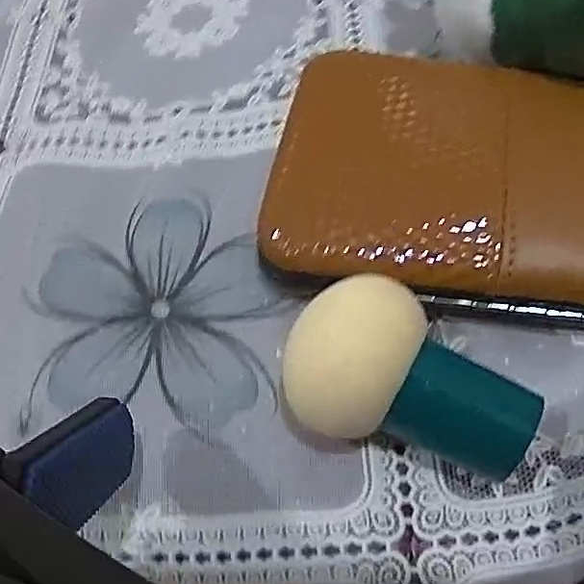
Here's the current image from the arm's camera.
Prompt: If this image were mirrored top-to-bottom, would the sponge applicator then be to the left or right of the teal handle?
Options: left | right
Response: left

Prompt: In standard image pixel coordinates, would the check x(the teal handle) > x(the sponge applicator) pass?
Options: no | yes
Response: yes

